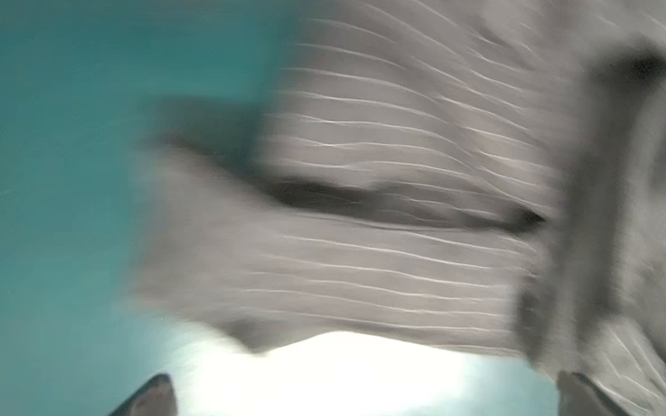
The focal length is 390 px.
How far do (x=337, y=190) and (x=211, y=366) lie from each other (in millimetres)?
130

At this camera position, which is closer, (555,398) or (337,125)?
(337,125)

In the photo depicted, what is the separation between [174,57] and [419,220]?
0.166 m

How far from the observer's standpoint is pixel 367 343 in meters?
0.269

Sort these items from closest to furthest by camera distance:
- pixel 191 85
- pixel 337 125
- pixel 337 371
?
pixel 337 125, pixel 191 85, pixel 337 371

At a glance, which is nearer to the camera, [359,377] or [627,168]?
[627,168]

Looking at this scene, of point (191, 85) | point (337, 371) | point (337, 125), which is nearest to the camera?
point (337, 125)

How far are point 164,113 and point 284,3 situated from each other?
92 millimetres

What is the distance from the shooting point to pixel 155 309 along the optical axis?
236mm

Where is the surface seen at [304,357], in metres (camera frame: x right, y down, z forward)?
(-0.017, 0.090, 0.264)

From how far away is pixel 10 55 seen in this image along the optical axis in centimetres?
21.8

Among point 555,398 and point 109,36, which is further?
point 555,398

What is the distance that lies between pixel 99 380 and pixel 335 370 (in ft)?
0.456

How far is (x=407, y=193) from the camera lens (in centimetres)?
23.1

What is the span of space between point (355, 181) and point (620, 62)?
183mm

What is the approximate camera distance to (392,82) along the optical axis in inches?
7.96

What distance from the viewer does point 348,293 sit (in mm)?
222

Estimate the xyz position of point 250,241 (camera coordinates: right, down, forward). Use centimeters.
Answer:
(-3.9, 1.5, 19.7)

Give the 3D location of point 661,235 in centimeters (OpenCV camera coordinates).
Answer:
(22.0, 1.7, 24.7)

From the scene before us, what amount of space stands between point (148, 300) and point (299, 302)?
87 mm

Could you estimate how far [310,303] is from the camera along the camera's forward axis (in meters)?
0.221

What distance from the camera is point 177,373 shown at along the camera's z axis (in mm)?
253

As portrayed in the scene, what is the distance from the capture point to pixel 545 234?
0.242 m
